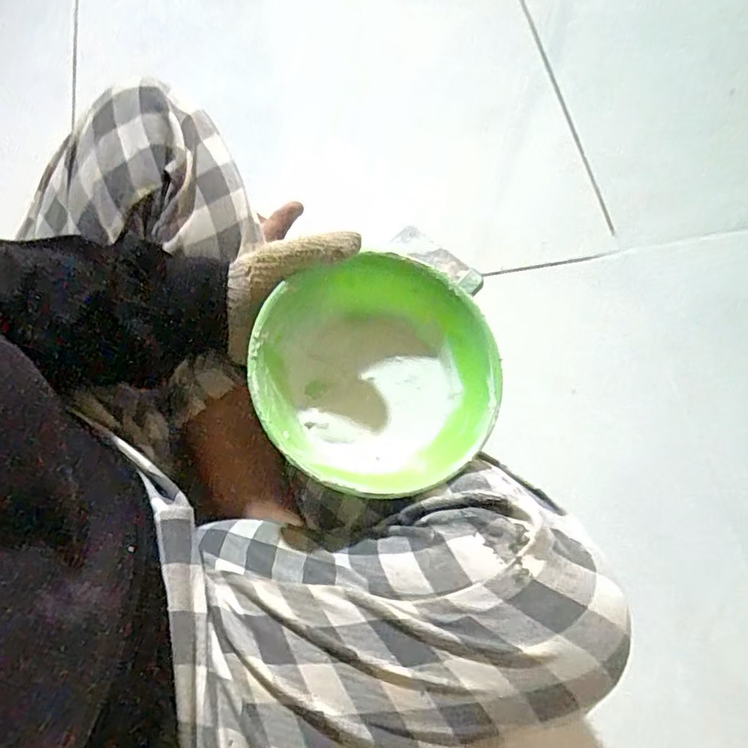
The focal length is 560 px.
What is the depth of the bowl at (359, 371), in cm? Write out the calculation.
Opposite edges: (246, 374), (502, 374)
Actual size ≈ 18.1 cm
Size in the image = 502 − 246 = 256 px
Distance = focal length × actual size / size in the image = 560 × 18.1 / 256 = 39.6 cm
